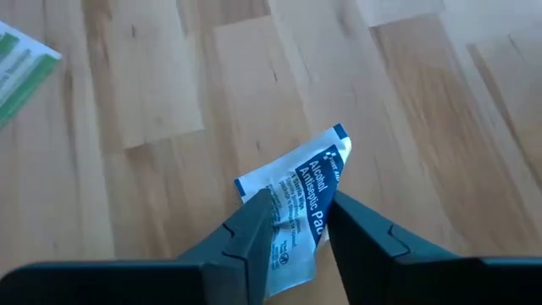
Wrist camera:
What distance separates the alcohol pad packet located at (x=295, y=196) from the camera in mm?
94 mm

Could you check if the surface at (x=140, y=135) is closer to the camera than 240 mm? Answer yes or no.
yes

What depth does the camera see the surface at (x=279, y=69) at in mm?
117 mm

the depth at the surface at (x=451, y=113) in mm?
118 mm

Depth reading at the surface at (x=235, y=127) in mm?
110 mm

